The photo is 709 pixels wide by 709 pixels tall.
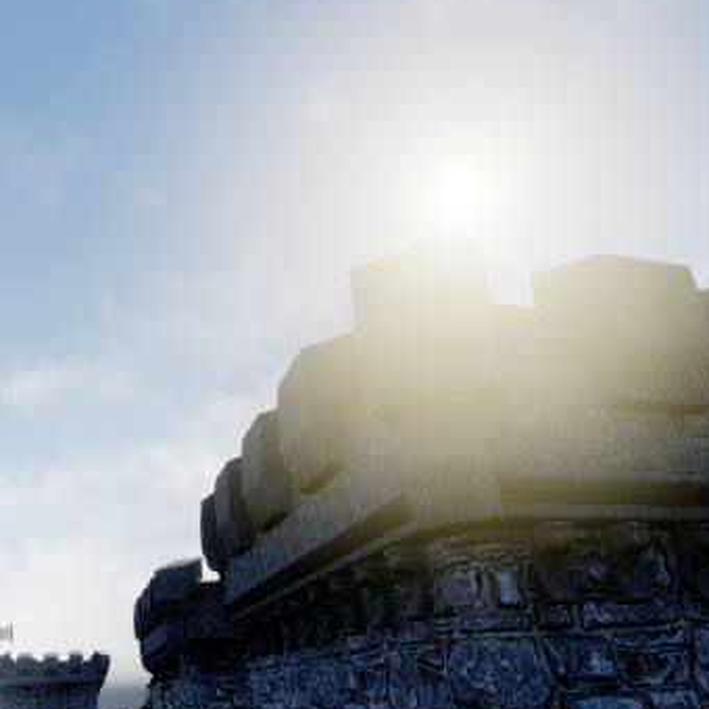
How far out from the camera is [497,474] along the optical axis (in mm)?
7060

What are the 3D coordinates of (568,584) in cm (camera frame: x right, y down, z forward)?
(224, 250, 722)

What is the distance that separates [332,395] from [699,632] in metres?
5.23

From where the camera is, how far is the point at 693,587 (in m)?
7.91

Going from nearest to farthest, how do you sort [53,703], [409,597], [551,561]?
1. [551,561]
2. [409,597]
3. [53,703]

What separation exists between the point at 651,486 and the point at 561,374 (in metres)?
1.58

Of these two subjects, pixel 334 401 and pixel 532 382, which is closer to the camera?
pixel 532 382

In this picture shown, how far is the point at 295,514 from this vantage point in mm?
10951

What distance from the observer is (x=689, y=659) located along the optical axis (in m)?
7.55

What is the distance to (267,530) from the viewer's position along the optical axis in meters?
12.1

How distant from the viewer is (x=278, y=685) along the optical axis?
12.5 metres

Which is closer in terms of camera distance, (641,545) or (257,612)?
(641,545)

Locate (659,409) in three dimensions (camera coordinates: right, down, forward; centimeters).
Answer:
(351, 72, 832)

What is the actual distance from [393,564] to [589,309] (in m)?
3.84

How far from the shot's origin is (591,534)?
309 inches

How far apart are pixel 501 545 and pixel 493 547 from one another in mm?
96

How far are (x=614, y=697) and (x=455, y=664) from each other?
63.8 inches

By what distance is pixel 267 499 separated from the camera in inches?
441

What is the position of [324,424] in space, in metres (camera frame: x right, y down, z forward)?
(-0.45, 1.02, 9.26)

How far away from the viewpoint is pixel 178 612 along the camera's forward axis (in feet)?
76.0

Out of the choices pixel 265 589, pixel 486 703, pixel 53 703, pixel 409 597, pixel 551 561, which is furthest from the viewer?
pixel 53 703

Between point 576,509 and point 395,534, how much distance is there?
6.46ft

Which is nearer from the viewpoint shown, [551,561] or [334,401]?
[551,561]
